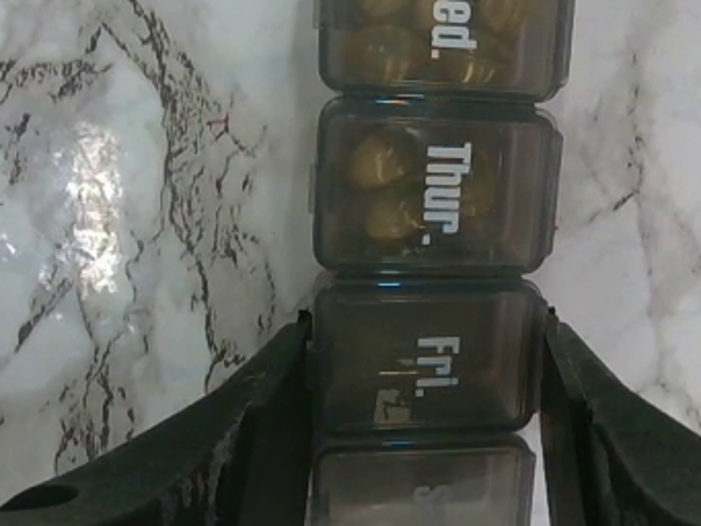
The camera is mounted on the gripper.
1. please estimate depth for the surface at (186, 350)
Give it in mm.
158 millimeters.
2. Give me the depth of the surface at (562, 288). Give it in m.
0.157 meters.
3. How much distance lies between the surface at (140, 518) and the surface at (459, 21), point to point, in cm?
8.4 centimeters.
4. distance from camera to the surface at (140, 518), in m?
0.072 meters.
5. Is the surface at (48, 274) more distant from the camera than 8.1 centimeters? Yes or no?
Yes.
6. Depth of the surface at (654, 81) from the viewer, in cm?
14.7 centimeters.
